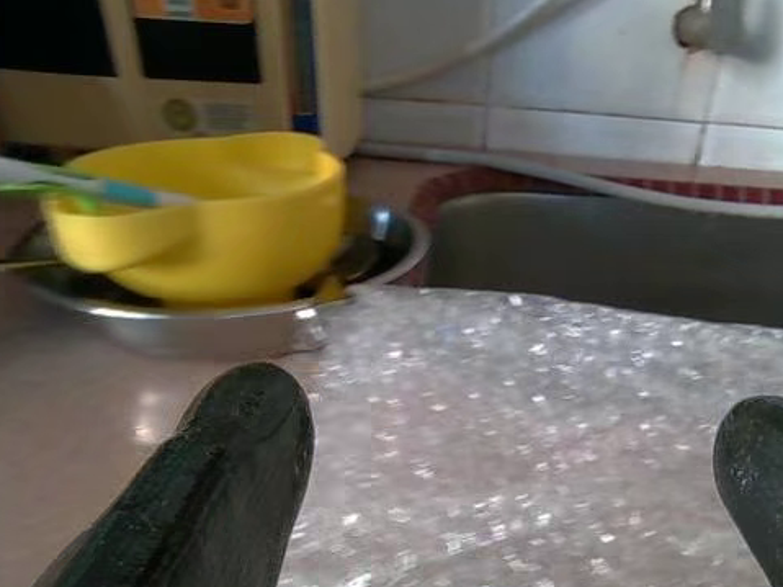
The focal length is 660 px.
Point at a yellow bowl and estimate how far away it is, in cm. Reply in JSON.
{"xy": [263, 229], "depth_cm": 24.1}
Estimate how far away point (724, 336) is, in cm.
21.2
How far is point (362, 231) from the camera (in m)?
0.312
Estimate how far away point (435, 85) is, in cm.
55.2
